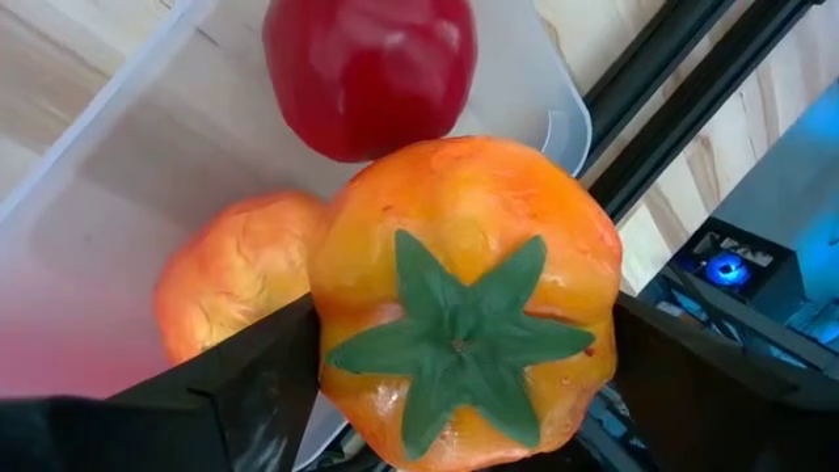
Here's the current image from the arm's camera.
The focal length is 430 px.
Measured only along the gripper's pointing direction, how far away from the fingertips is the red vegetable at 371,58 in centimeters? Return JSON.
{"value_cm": 2.6}
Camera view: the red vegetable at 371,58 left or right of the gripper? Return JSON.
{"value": "left"}
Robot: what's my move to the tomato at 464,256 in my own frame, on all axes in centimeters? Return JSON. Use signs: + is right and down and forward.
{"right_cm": -0.3, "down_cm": -2.5, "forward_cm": -2.3}
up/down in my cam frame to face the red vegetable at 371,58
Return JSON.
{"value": "up"}
